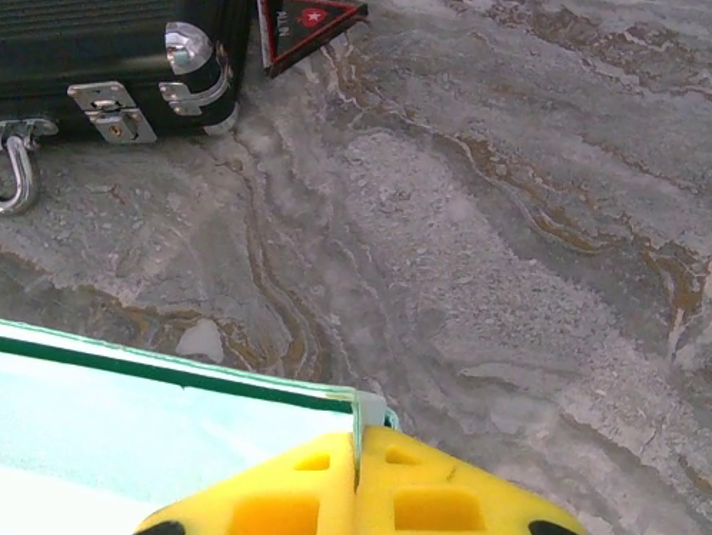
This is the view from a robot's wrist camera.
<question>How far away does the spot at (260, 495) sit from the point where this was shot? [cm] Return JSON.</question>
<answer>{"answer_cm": 7.2}</answer>
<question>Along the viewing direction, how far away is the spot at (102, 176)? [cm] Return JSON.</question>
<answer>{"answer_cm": 28.5}</answer>
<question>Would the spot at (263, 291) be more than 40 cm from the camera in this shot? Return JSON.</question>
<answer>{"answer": false}</answer>
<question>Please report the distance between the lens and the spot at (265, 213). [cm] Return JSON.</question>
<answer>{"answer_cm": 26.4}</answer>
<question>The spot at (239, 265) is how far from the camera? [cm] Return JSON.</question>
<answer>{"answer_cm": 25.3}</answer>
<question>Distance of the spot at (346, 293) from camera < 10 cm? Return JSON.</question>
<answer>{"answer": false}</answer>
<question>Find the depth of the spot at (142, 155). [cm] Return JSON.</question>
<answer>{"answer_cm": 28.8}</answer>
